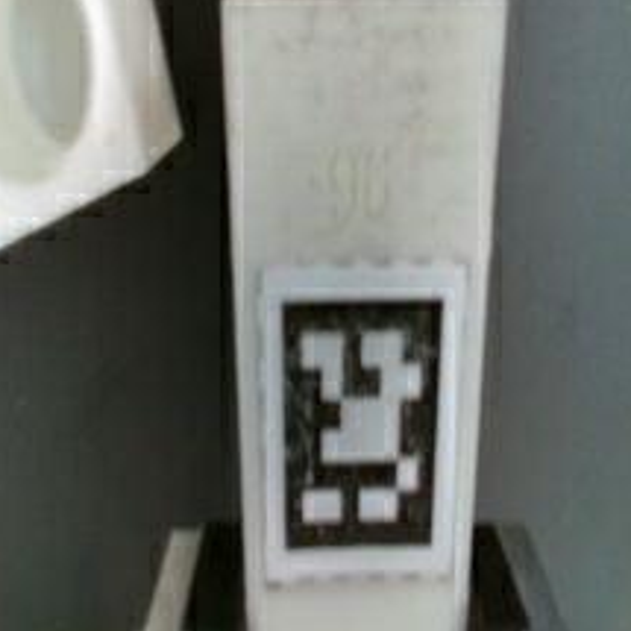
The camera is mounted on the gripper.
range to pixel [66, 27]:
10cm
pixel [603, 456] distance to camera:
13cm
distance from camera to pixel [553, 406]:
13cm
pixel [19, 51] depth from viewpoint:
10cm
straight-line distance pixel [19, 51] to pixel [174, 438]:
6cm
